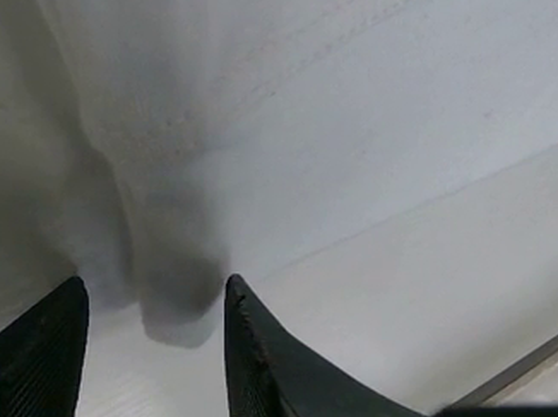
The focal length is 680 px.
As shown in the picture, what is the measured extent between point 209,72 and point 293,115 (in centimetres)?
2.7

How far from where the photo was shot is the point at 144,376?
7.10 inches

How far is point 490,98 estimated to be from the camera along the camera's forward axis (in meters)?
0.186

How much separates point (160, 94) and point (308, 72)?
0.035 meters

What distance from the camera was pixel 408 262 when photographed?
224 millimetres

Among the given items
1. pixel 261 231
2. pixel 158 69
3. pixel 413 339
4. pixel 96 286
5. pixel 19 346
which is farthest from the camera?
pixel 413 339

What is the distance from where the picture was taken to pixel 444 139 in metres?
0.186

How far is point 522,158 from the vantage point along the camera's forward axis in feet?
0.720

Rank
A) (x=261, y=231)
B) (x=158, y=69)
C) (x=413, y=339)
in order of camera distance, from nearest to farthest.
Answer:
1. (x=158, y=69)
2. (x=261, y=231)
3. (x=413, y=339)

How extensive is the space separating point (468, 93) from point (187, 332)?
0.095 metres

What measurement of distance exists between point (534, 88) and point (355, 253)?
66 millimetres

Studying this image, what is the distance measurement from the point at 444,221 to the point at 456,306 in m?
0.067

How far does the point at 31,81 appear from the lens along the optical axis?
105 mm

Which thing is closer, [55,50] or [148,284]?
[55,50]

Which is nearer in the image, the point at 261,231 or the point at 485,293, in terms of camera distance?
the point at 261,231

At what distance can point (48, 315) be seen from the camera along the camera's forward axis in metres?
0.111

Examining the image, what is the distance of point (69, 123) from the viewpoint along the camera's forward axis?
11.4 centimetres

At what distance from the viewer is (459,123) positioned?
0.186m

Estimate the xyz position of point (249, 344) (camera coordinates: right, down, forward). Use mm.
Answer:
(-5, 21, 104)

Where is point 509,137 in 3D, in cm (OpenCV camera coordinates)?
(6.6, -2.1, 20.6)

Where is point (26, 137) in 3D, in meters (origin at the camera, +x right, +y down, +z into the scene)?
(-0.043, -0.012, 0.111)

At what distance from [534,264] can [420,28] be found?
167 mm

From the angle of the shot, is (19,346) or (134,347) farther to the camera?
(134,347)
